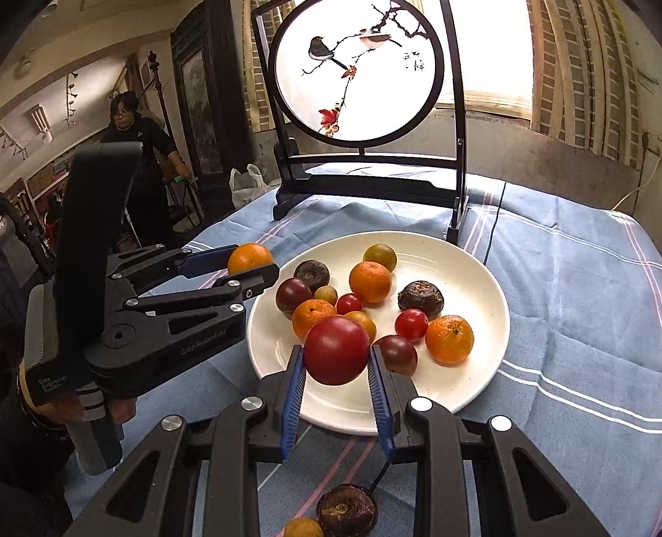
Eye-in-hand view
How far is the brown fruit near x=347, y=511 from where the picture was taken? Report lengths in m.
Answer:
Roughly 0.118 meters from the viewpoint.
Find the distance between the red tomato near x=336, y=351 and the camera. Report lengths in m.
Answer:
Roughly 0.106 meters from the viewpoint.
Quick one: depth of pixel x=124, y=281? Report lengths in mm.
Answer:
121 millimeters or so.
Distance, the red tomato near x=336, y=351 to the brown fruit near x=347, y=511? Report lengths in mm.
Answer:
Looks like 120 millimeters.
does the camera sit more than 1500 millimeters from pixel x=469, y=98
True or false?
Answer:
false
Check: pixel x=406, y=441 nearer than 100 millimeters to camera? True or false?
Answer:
true
